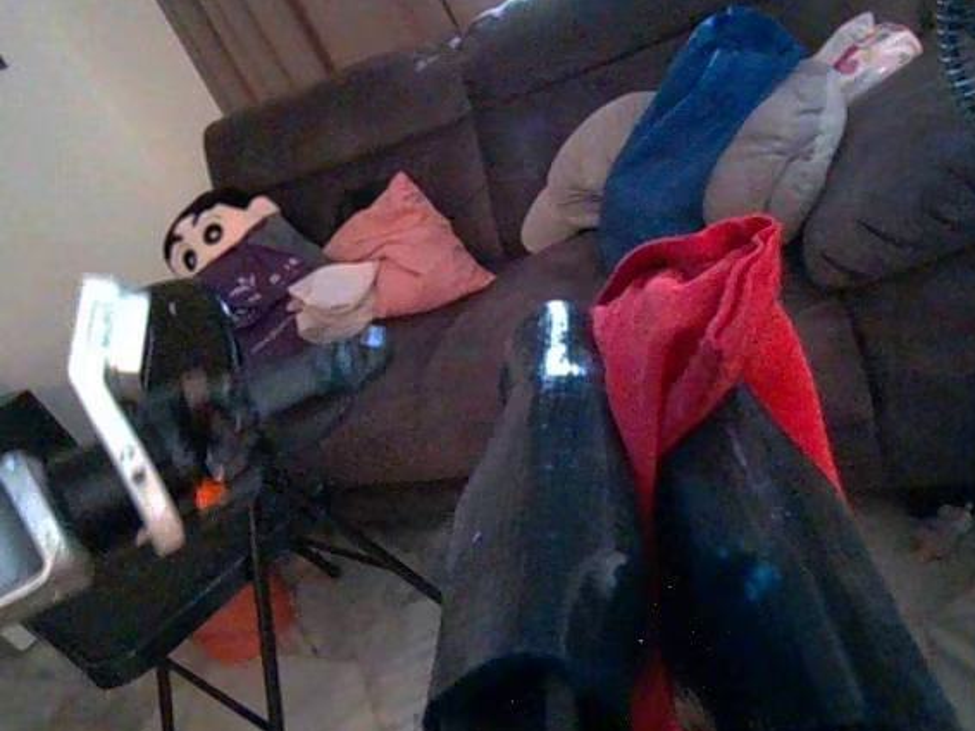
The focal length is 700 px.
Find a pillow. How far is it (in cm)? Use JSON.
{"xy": [770, 169], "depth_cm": 86.6}
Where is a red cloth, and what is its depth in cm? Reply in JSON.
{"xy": [691, 321], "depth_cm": 6.8}
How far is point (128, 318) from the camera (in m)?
0.259
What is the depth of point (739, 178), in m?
0.882
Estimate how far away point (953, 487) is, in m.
0.887
